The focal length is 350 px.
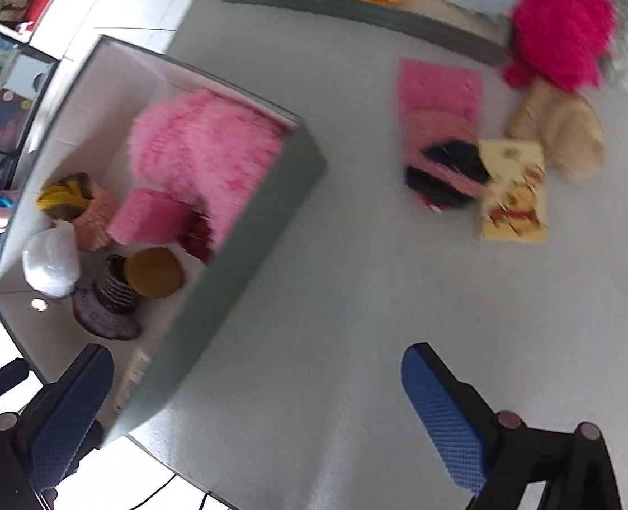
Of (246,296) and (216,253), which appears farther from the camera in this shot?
(246,296)

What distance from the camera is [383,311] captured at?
26.2cm

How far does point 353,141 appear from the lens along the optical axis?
0.270 meters

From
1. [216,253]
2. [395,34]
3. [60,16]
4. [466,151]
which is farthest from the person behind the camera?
[60,16]

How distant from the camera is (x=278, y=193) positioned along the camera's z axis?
214 mm

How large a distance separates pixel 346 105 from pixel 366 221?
9.9 cm

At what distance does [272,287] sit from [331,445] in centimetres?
14.8

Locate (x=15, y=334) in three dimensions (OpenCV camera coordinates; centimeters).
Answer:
(-25.8, 7.2, 21.4)

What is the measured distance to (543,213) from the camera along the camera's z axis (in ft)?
0.697

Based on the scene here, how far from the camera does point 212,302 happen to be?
0.753ft

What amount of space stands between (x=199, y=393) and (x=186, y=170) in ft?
0.654

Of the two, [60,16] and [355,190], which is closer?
[355,190]

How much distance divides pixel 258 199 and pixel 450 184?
134 millimetres

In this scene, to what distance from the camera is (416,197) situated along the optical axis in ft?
0.851

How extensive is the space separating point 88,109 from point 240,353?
259 millimetres

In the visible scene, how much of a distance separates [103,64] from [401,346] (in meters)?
0.342

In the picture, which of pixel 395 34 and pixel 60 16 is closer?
pixel 395 34

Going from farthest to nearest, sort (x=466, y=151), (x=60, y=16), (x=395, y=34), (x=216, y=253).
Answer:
1. (x=60, y=16)
2. (x=395, y=34)
3. (x=466, y=151)
4. (x=216, y=253)

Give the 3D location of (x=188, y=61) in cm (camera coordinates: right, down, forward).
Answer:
(-12.3, -20.2, 30.1)

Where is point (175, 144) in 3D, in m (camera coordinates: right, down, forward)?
(-0.098, -0.081, 0.227)

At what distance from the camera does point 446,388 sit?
0.282 feet

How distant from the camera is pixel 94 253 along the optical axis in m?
0.293

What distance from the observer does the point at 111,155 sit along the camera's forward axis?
29.4cm
